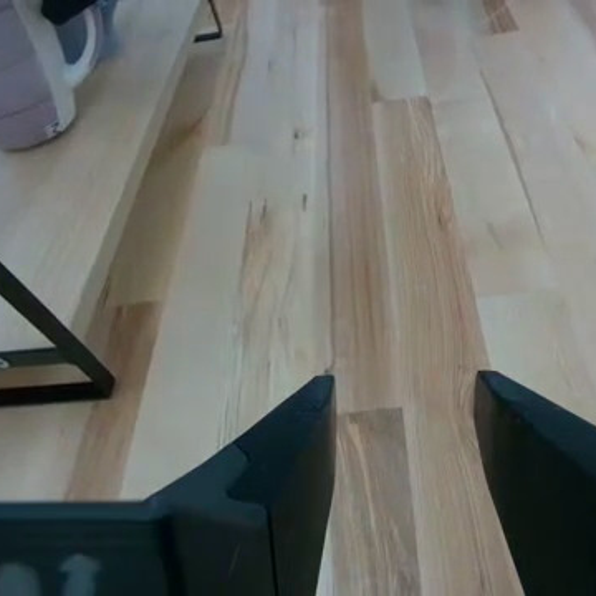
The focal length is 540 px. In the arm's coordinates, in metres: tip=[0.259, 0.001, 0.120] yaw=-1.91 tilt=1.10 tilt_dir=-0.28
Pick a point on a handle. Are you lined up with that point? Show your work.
Handle: at (80, 67)
Spot straight below the gripper: (424, 579)
Gap right in the picture ≈ -0.194 m
Gap up in the picture ≈ 0.289 m
Picture right, in the arm's axes = (cos(yaw), sin(yaw)) = (cos(-1.91), sin(-1.91)) = (-0.333, -0.943)
Picture up, in the arm's axes = (-sin(yaw), cos(yaw)) = (0.943, -0.333)
Move = gap right · picture right + gap up · picture up = -0.194 · (-0.333, -0.943) + 0.289 · (0.943, -0.333) = (0.337, 0.087) m
New position = tip + move = (0.259, 0.001) + (0.337, 0.087) = (0.596, 0.088) m
Distance to move = √(0.337² + 0.087²) = 0.348 m
Lined up (within 0.02 m)? 0.348 ≥ 0.02, so no
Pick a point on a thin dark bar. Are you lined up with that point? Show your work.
Thin dark bar: at (40, 356)
Spot straight below the gripper: (424, 579)
Gap right in the picture ≈ -0.167 m
Gap up in the picture ≈ 0.089 m
Picture right, in the arm's axes = (cos(yaw), sin(yaw)) = (cos(-1.91), sin(-1.91)) = (-0.333, -0.943)
Picture up, in the arm's axes = (-sin(yaw), cos(yaw)) = (0.943, -0.333)
Move = gap right · picture right + gap up · picture up = -0.167 · (-0.333, -0.943) + 0.089 · (0.943, -0.333) = (0.140, 0.128) m
New position = tip + move = (0.259, 0.001) + (0.140, 0.128) = (0.399, 0.129) m
Distance to move = √(0.140² + 0.128²) = 0.190 m
Lined up (within 0.02 m)? 0.190 ≥ 0.02, so no
